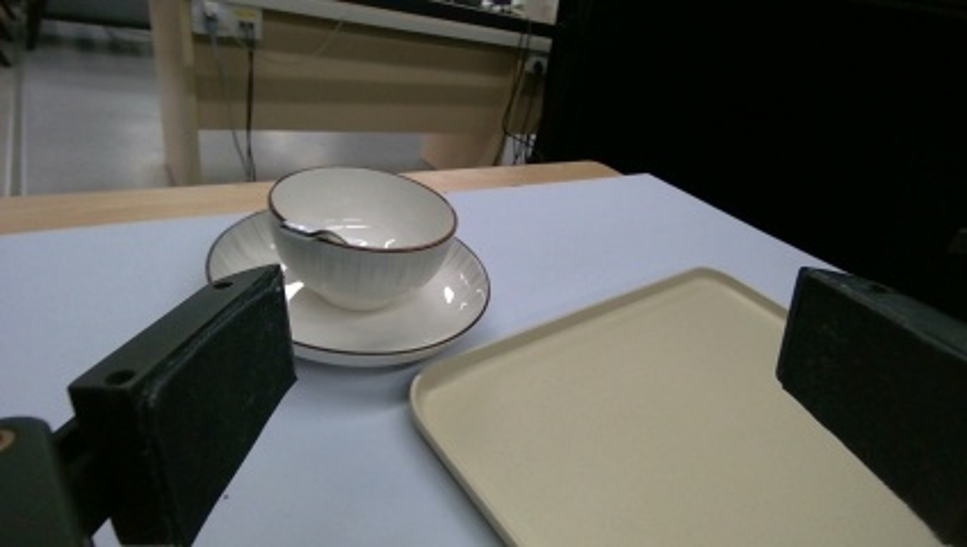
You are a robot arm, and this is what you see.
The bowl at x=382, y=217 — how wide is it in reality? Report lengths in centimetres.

Around 10.4 cm.

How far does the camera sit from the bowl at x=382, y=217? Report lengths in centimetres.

Around 35.9 cm.

